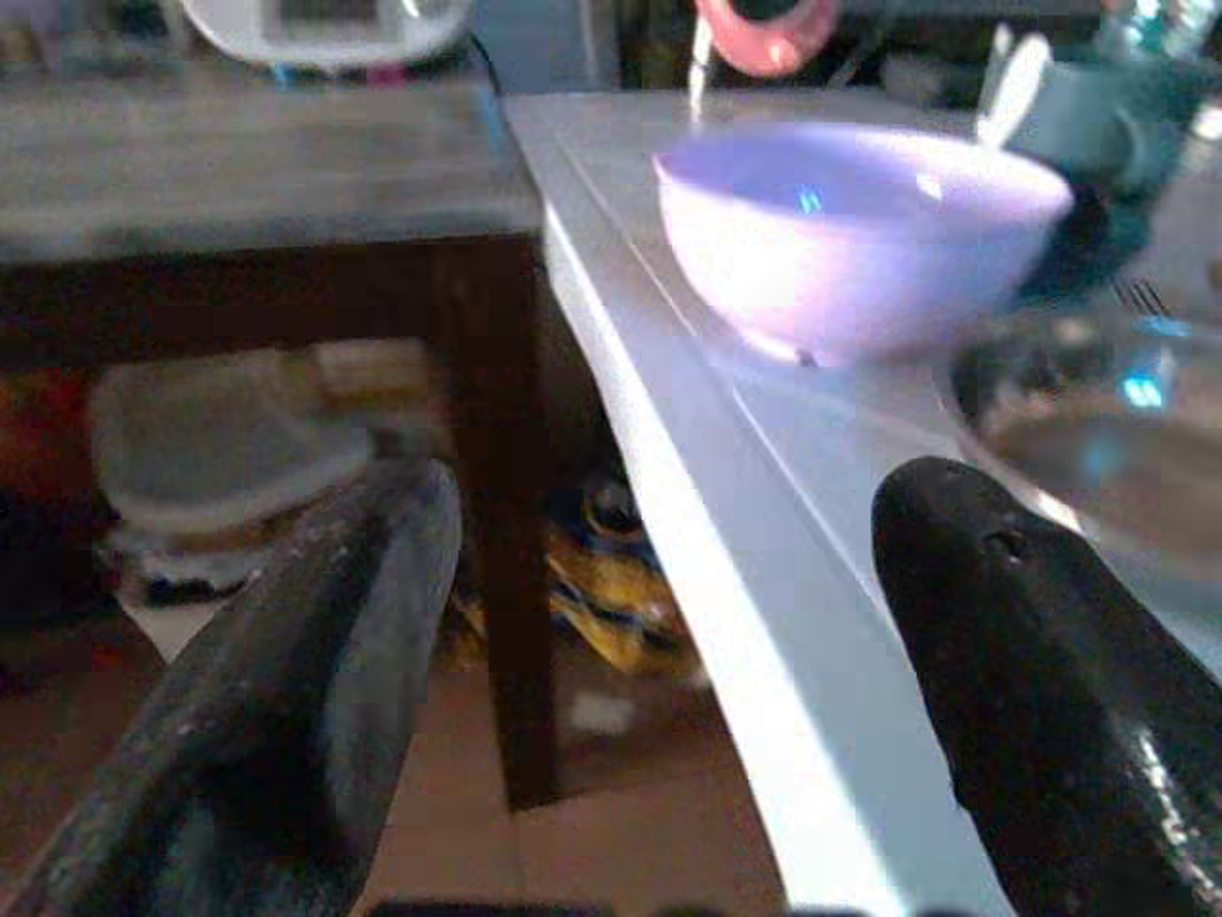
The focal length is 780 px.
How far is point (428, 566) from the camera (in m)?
0.090
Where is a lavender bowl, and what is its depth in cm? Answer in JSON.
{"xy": [846, 243], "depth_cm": 23.6}
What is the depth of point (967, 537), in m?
0.079
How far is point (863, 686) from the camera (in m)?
0.177
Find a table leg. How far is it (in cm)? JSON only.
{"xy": [485, 277], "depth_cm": 48.3}
